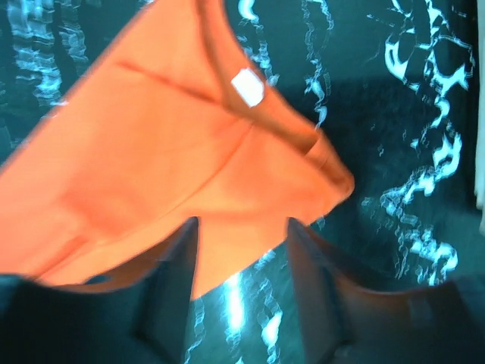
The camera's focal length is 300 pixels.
> Would tapping the orange t-shirt @ (x=155, y=142) from the left move it closer to the middle of the image?
[A] yes [B] no
A
> Does hugging the right side of the frame give more or less clearance from the orange t-shirt @ (x=155, y=142) than hugging the left side?
[A] less [B] more
B
